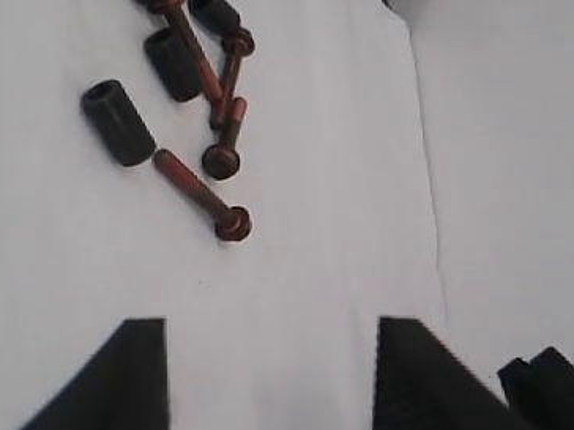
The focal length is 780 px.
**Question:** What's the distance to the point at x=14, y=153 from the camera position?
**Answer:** About 26.5 cm.

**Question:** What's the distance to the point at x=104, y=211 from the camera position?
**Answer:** About 30.8 cm.

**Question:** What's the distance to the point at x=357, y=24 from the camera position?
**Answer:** About 77.1 cm.

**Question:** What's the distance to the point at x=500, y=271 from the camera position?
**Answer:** About 89.6 cm.

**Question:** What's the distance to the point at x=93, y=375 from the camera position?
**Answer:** About 9.7 cm.

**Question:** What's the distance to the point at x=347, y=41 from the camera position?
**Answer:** About 72.4 cm.

